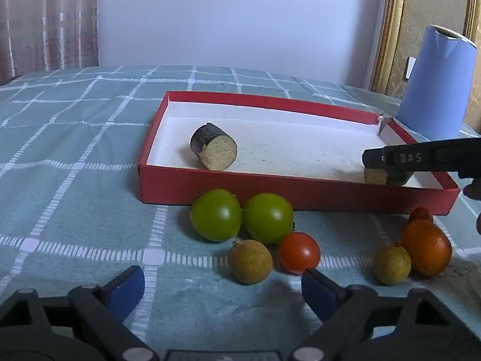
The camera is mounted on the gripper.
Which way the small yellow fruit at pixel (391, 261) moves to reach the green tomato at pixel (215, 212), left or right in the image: left.
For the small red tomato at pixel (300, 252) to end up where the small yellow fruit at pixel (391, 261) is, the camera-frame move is 6.3 cm right, 0.8 cm down and 0.3 cm back.
